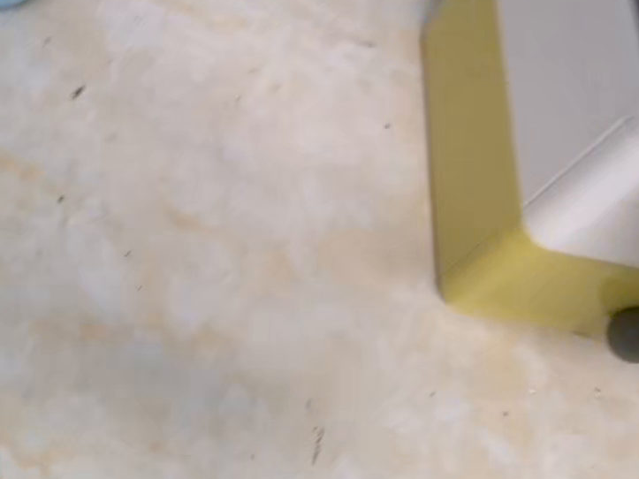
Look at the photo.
[request] Tell me the distance from the viewpoint to the spot at (572, 274). Give it in centimetres. Reply in plain English.
[reply] In this image, the depth of the spot at (572, 274) is roughly 30.7 cm.
[request] The spot at (317, 51) — depth, in centimetres? Reply in plain English.
[reply] The spot at (317, 51) is at a depth of 39.6 cm.
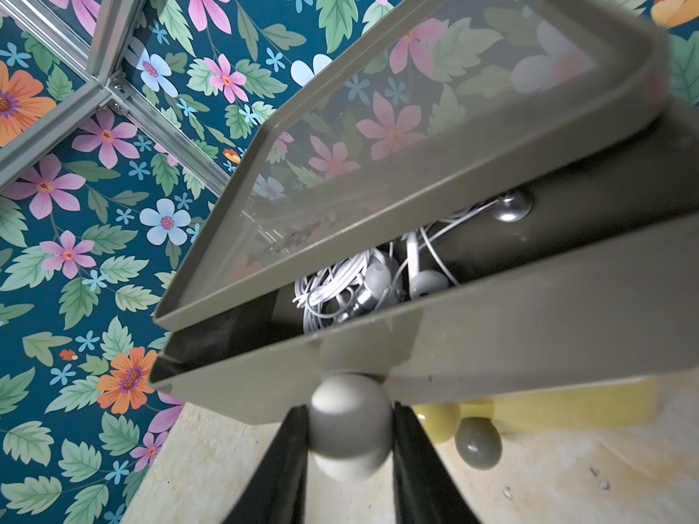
[request] Tell me the distance from the viewpoint to the spot at (174, 191). Give it in centimetres. Reply in plain English.
[reply] In this image, the depth of the spot at (174, 191) is roughly 59.8 cm.
[request] The spot at (46, 506) — depth, in centimetres? Reply in plain English.
[reply] The spot at (46, 506) is at a depth of 45.1 cm.
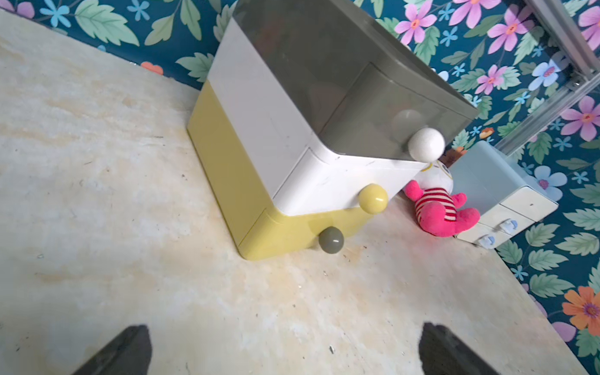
[request] Tell me the distance from the viewpoint to the spot at (187, 286). Give it in centimetres. Reply in plain English.
[reply] In this image, the depth of the spot at (187, 286) is roughly 24.6 cm.
[request] The spot at (508, 84) — depth, in centimetres? Reply in plain English.
[reply] The spot at (508, 84) is at a depth of 67.8 cm.
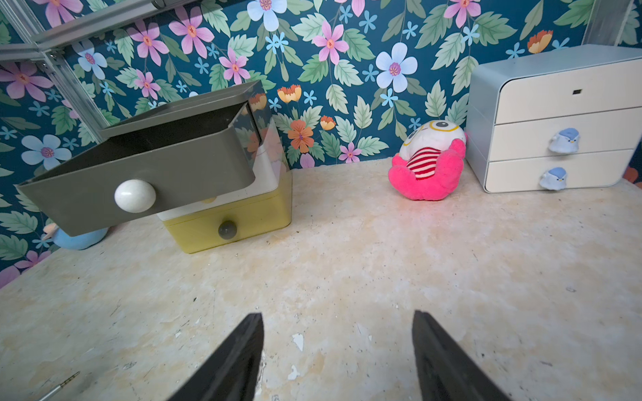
[request] Tell me the distance from the viewpoint to the spot at (318, 136). Give it in centimetres. Reply in plain English.
[reply] In this image, the depth of the spot at (318, 136) is roughly 59.2 cm.
[request] The spot at (265, 120) — depth, in centimetres? Reply in plain English.
[reply] The spot at (265, 120) is at a depth of 40.4 cm.
